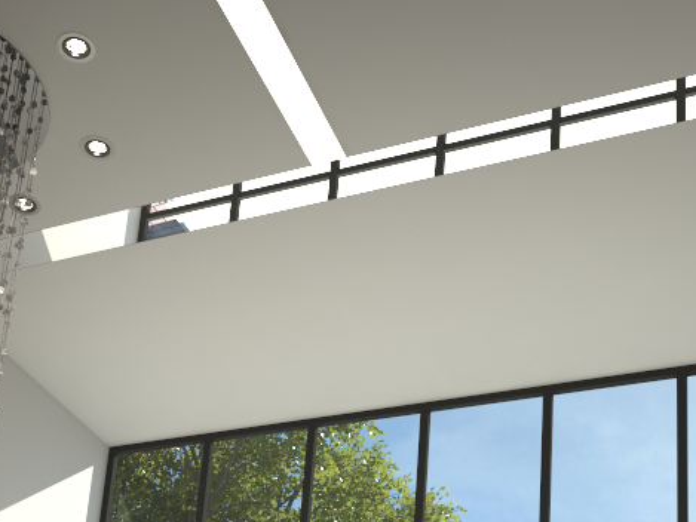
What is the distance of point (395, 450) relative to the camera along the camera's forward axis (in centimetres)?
936

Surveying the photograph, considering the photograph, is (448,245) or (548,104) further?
(448,245)

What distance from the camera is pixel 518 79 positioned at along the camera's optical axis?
22.6 feet

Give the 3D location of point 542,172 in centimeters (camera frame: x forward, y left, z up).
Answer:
(744, -101, 42)

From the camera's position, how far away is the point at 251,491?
9593mm

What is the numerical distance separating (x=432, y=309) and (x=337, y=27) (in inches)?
92.7

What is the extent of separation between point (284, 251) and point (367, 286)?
60cm

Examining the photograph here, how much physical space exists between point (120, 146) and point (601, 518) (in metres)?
3.83

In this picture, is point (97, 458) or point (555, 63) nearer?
point (555, 63)

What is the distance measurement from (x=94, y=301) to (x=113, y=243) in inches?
26.0

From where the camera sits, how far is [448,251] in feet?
26.3

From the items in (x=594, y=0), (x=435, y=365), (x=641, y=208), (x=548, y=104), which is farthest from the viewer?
(x=435, y=365)

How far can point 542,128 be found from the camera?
23.5ft

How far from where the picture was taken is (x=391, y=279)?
8268 mm

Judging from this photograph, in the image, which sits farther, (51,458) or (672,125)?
(51,458)

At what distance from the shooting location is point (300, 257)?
813 centimetres

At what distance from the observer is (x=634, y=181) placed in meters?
7.46

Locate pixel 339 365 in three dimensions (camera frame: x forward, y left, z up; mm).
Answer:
(9115, 51, -690)

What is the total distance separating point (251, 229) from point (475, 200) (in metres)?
1.29

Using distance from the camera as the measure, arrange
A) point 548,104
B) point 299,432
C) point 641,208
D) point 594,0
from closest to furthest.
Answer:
1. point 594,0
2. point 548,104
3. point 641,208
4. point 299,432

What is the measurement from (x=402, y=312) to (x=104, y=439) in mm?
2979

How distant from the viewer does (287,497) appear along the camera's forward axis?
9.45 m

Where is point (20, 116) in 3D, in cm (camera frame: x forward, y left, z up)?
(716, 172, 74)
